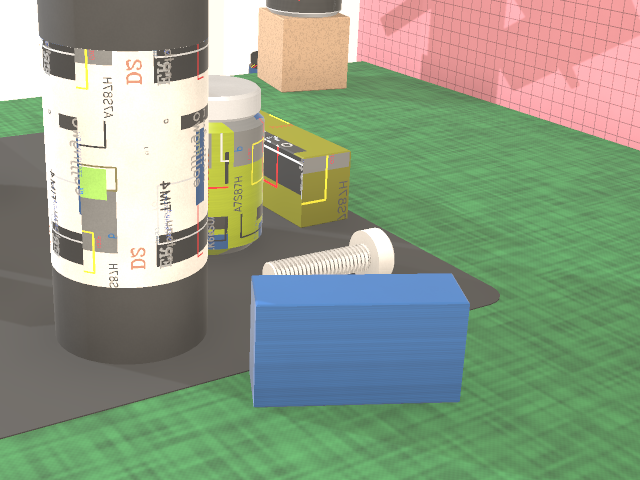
(1) Is the camera closer to the box at (x=303, y=51) than to pixel (x=612, y=365)?
Solution: no
(2) Is the camera closer to the block at (x=356, y=339) than to pixel (x=217, y=176)?
Solution: yes
(3) Is the camera closer to pixel (x=43, y=4) than to the bolt at (x=351, y=259)?
Solution: yes
(4) Is the camera closer to pixel (x=245, y=331) than to pixel (x=445, y=215)?
Solution: yes
(5) Is the camera closer to pixel (x=567, y=206) than to pixel (x=100, y=198)?
Solution: no
